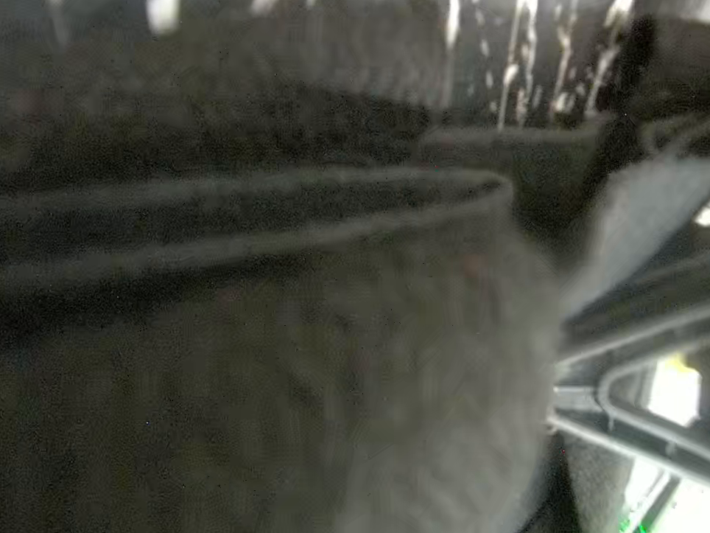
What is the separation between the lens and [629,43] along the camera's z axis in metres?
0.09

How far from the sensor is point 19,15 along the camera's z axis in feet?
0.12

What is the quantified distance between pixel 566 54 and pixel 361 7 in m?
0.04

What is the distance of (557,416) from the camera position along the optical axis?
0.11m

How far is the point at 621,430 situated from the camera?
0.11m

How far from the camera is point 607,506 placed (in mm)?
132

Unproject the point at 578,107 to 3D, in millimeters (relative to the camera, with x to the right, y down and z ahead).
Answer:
(42, -28, 91)

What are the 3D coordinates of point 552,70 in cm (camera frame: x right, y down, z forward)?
(3.3, -3.1, 8.1)

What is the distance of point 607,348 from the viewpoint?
0.338ft

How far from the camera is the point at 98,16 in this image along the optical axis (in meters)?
0.04

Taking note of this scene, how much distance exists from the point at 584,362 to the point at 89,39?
10.4cm

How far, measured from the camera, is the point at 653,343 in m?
0.10

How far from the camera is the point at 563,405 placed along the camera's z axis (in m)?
0.11

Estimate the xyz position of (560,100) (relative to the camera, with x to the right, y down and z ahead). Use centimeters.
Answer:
(3.7, -2.8, 8.6)
